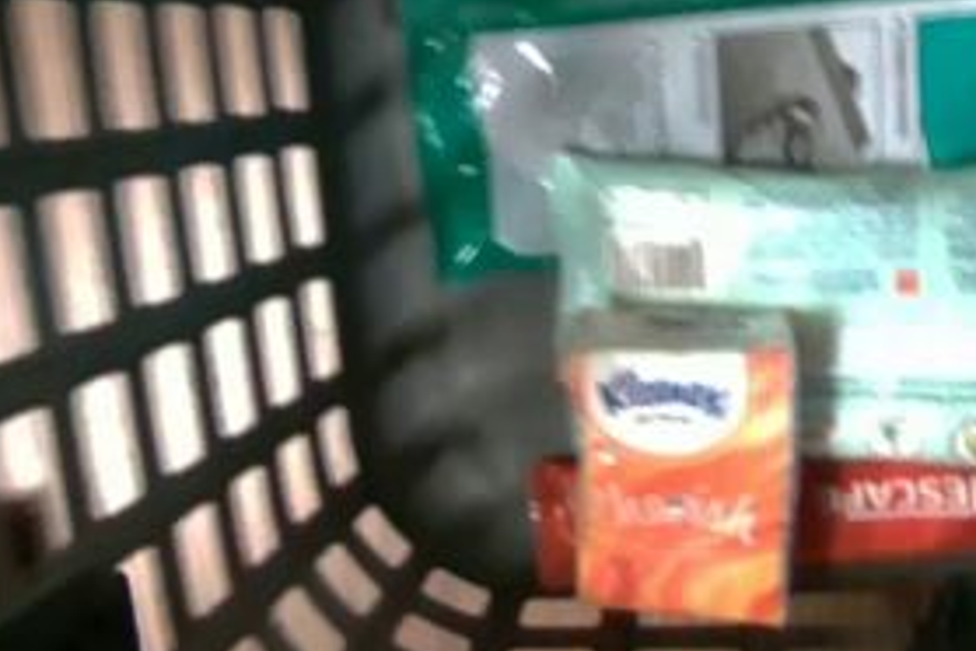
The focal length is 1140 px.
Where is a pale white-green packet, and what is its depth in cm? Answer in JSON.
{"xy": [921, 264], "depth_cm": 26.5}
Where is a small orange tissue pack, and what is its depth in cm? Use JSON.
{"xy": [680, 372], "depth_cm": 25.7}
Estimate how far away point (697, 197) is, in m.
0.277
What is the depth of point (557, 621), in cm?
29.7
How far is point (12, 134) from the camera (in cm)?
19.5
